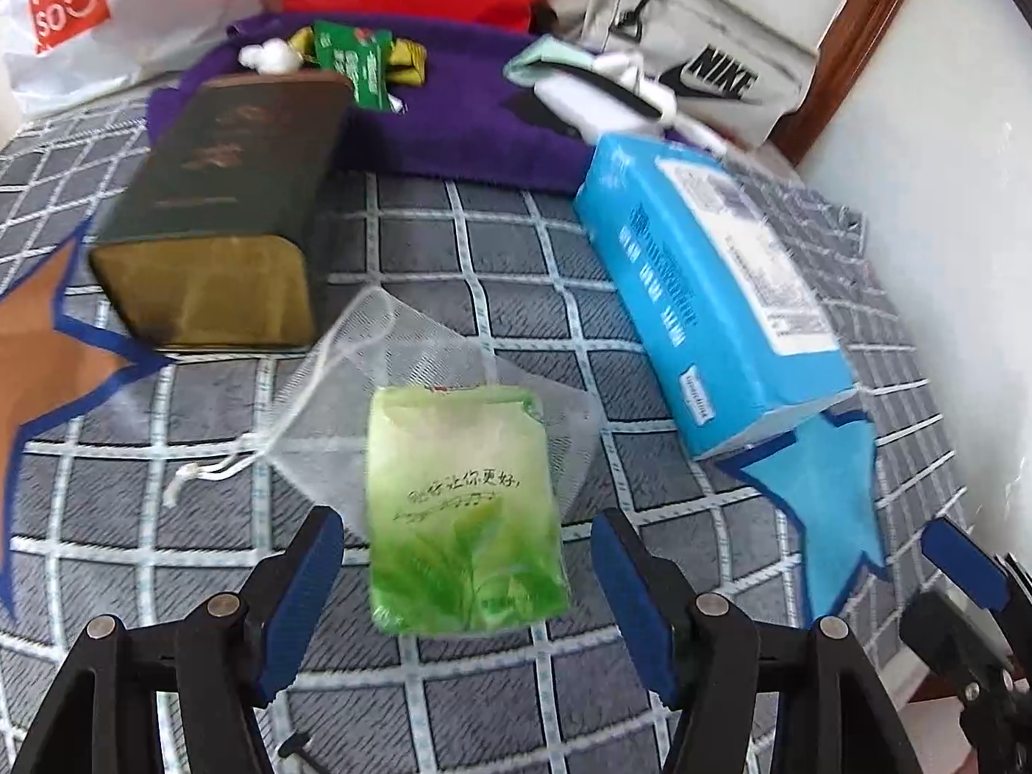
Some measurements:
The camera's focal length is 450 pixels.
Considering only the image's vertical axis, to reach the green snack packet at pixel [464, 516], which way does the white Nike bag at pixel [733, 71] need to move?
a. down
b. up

a

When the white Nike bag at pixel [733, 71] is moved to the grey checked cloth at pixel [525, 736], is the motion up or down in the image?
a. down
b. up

a

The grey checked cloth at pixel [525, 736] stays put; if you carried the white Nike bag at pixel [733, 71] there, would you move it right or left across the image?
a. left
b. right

a

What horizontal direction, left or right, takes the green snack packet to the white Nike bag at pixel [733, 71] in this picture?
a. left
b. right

b

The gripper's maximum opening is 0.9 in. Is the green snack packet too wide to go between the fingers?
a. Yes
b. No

a

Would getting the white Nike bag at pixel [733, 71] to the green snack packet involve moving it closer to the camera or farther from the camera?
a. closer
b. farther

a

